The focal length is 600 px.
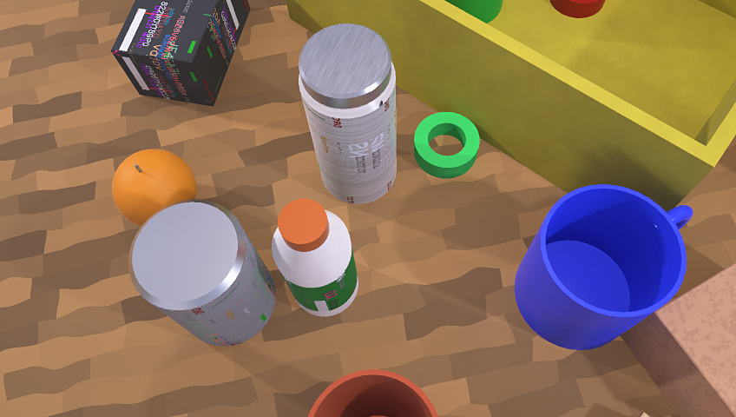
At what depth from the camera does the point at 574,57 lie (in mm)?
550

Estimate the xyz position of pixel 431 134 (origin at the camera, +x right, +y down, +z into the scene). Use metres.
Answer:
(0.055, -0.064, 0.515)

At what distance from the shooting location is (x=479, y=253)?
1.567 feet

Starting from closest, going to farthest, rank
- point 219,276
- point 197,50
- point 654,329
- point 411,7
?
1. point 219,276
2. point 654,329
3. point 411,7
4. point 197,50

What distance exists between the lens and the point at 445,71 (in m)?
0.481

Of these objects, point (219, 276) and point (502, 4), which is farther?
point (502, 4)

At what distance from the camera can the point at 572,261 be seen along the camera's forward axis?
467 mm

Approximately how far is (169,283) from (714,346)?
339 mm

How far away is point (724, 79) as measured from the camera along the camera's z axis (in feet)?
1.746

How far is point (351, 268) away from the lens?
1.367 ft

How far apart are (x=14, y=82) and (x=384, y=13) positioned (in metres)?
0.365

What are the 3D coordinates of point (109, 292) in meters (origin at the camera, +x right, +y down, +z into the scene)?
(-0.206, 0.067, 0.479)

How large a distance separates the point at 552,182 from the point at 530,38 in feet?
0.495

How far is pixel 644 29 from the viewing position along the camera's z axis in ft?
1.835

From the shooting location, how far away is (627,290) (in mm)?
455

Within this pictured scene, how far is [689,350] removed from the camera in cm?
37.3

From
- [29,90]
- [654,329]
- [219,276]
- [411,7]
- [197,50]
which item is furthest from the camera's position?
[29,90]

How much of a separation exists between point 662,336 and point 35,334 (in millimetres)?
457

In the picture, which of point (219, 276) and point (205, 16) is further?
point (205, 16)

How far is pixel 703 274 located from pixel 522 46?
22.8cm

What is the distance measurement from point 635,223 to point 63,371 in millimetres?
431

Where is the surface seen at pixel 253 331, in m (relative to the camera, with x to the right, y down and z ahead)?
(-0.085, 0.091, 0.446)

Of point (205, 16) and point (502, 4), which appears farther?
point (502, 4)
